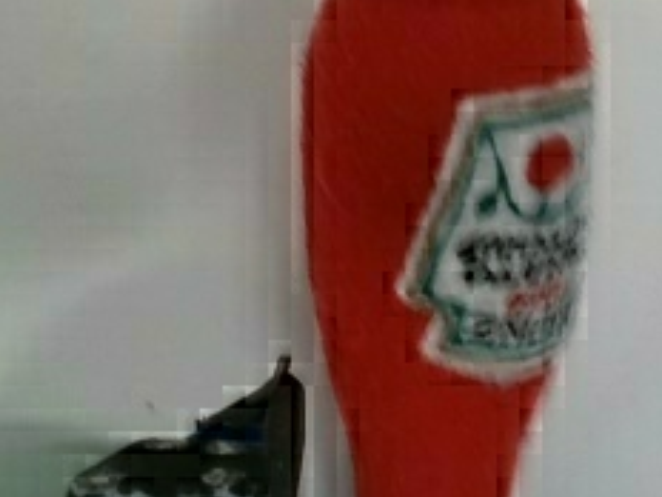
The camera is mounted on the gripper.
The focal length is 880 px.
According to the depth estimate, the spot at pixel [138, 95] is 194 mm from the camera.
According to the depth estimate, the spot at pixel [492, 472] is 184 mm from the camera.
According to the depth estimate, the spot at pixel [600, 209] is 208 mm from the camera.
